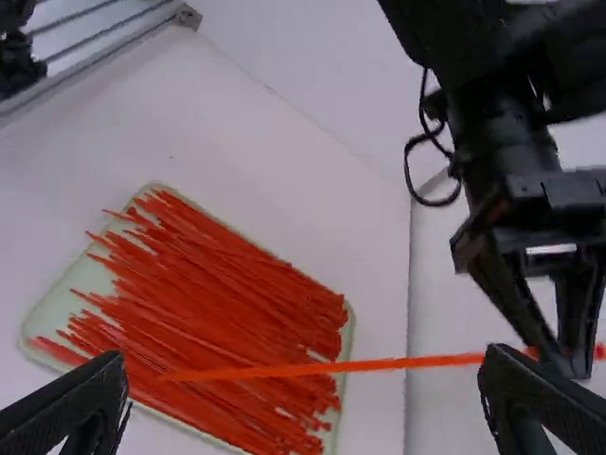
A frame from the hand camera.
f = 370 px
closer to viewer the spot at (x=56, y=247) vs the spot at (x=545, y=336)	The spot at (x=545, y=336).
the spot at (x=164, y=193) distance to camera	51.4 centimeters.
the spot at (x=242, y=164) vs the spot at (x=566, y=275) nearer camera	The spot at (x=566, y=275).
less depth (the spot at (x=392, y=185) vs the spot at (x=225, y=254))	The spot at (x=225, y=254).
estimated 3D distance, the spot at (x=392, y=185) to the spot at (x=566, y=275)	72.1 centimeters.
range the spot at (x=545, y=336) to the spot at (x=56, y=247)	45.1 centimeters.
